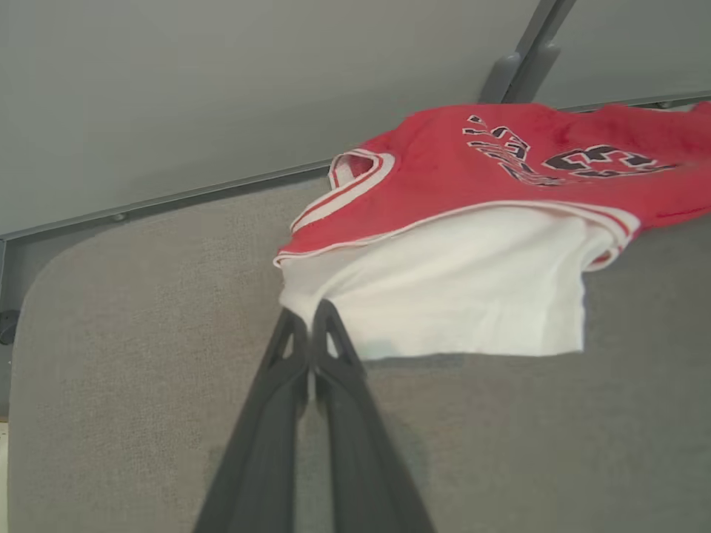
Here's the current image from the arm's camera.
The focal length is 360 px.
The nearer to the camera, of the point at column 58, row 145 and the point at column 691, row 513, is the point at column 691, row 513.
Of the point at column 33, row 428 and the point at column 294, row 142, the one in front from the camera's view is the point at column 33, row 428.
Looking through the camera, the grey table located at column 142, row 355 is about 26 cm away.
